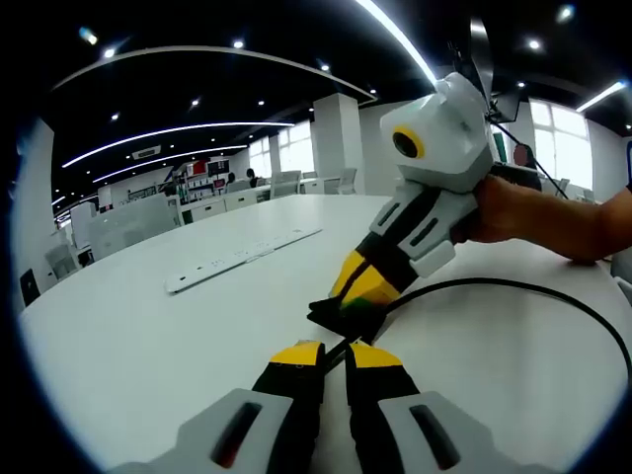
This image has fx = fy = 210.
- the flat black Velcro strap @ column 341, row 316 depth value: 159 millimetres.
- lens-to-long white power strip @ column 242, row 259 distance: 300 millimetres.
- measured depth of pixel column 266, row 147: 5768 millimetres.
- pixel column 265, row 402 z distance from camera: 49 millimetres.
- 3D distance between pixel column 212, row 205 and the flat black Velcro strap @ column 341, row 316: 2248 millimetres.
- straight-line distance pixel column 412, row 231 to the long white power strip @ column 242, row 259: 252 millimetres.
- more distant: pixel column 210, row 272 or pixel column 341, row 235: Pixel column 341, row 235.
